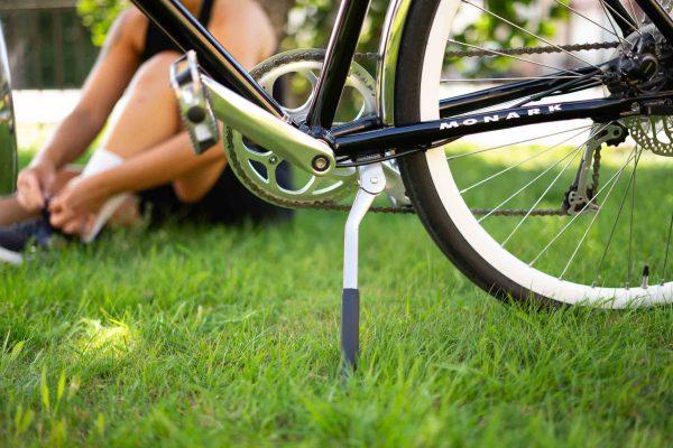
point-to-point distance the kickstand at (350,262)–the point at (564,332):
1.0 ft
point-to-point distance the point at (403,118)–the point at (653,100):
1.2 ft
depth to the kickstand at (350,262):
4.6 ft
